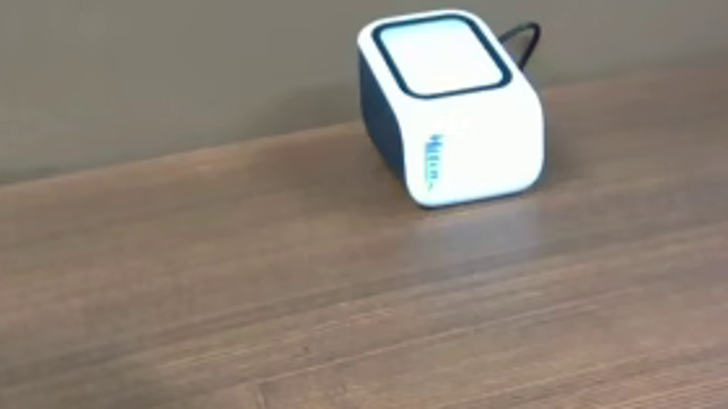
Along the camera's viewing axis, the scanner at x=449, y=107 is 20.4in out.
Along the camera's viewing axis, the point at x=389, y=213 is 20.9in out.
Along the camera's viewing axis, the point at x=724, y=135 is 24.1in out.
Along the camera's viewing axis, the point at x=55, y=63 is 22.7in out.
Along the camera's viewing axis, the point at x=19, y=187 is 22.8in out.
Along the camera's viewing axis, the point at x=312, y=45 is 25.1in out.
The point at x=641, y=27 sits 28.6in from the camera.
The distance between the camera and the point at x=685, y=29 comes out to 29.2in.
